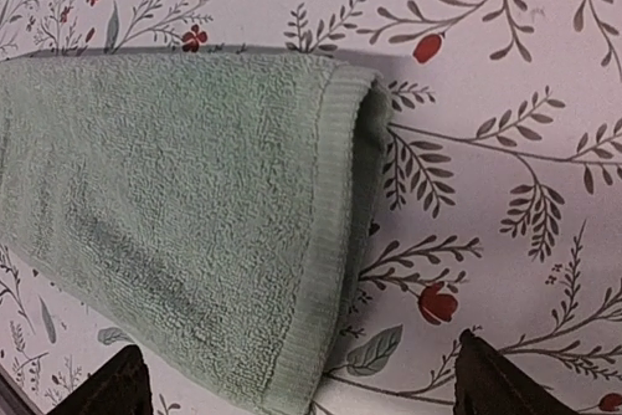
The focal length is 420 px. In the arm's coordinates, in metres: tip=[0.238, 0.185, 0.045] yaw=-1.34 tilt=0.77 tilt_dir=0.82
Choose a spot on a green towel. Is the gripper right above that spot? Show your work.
Green towel: pixel (189, 191)
Spot straight below the gripper: (359, 333)
Offset right in the image ≈ -0.064 m
Offset up in the image ≈ 0.049 m
Image right, in the arm's axes = (cos(yaw), sin(yaw)) = (cos(-1.34), sin(-1.34)) = (0.229, -0.973)
Image up, in the arm's axes = (-sin(yaw), cos(yaw)) = (0.973, 0.229)
Move = offset right * image right + offset up * image up = -0.064 * (0.229, -0.973) + 0.049 * (0.973, 0.229) = (0.033, 0.073) m
Goal = tip + move = (0.238, 0.185) + (0.033, 0.073) = (0.271, 0.258) m
Length of the move = sqrt(0.033^2 + 0.073^2) = 0.080 m
Lined up (within 0.02 m)? 0.080 >= 0.02, so no
